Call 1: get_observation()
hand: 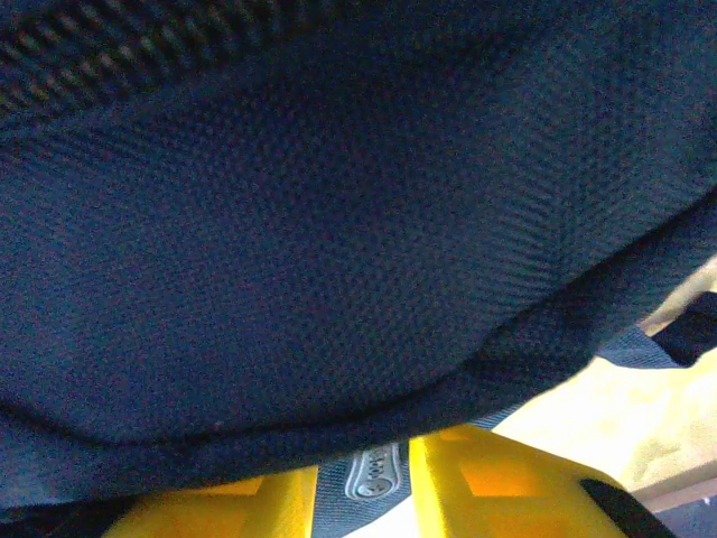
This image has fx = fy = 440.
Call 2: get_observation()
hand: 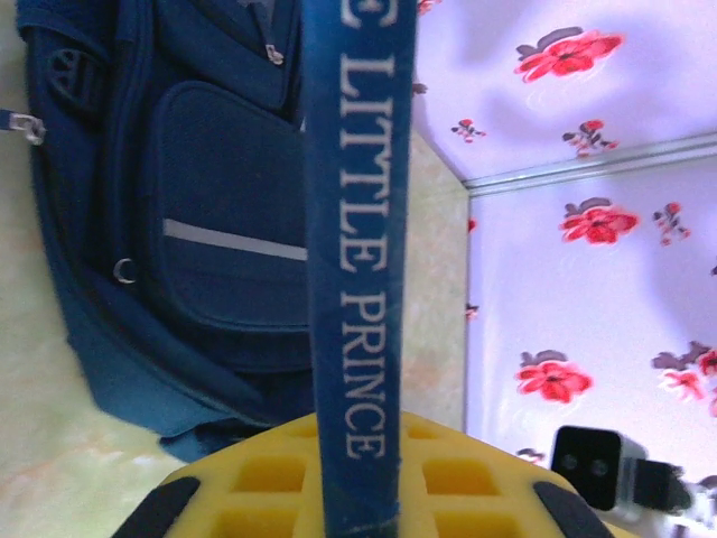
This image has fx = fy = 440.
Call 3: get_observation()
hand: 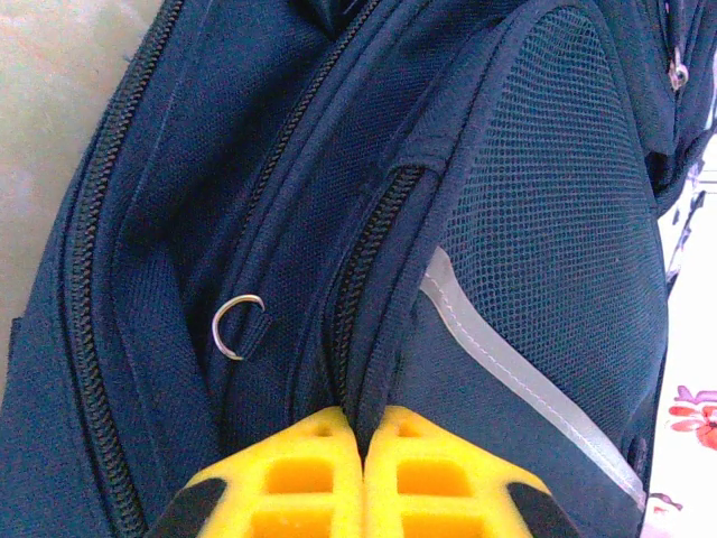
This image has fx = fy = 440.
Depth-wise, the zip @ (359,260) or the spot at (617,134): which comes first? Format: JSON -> {"answer": "zip @ (359,260)"}
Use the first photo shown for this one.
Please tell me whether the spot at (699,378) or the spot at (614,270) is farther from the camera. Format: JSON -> {"answer": "spot at (699,378)"}
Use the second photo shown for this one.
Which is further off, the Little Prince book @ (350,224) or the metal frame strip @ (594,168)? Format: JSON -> {"answer": "metal frame strip"}
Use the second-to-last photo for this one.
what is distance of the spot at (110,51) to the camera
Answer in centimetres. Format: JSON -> {"answer_cm": 24.9}
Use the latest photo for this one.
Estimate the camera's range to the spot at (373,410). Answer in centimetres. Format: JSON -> {"answer_cm": 8.2}
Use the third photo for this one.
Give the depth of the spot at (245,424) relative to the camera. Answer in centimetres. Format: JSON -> {"answer_cm": 11.0}
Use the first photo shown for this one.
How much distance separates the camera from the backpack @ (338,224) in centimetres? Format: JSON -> {"answer_cm": 5.3}
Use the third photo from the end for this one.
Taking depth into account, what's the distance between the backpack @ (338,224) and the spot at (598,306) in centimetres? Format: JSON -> {"answer_cm": 3.9}
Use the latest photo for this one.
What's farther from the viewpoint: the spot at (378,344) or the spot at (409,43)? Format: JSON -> {"answer": "spot at (409,43)"}
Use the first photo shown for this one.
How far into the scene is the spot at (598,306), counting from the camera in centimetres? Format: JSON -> {"answer_cm": 6.1}
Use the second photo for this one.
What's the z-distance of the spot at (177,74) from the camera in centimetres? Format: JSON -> {"answer_cm": 27.3}
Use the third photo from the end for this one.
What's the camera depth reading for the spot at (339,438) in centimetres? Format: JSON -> {"answer_cm": 5.9}
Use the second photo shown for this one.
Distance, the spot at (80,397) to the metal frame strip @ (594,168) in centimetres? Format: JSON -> {"answer_cm": 80.8}
